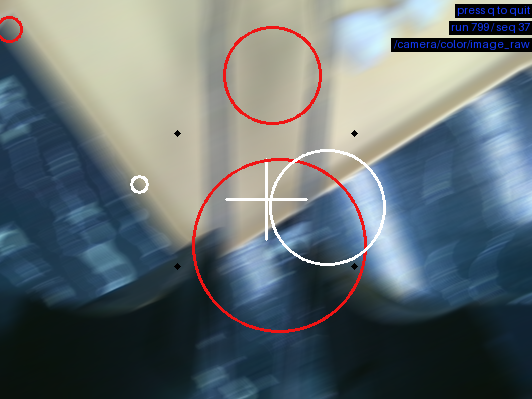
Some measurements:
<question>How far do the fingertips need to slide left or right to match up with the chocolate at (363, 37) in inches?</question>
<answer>right 2.0 inches</answer>
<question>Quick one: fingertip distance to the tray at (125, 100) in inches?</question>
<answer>5.0 inches</answer>
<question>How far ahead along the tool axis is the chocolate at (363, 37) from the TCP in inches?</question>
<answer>3.7 inches</answer>
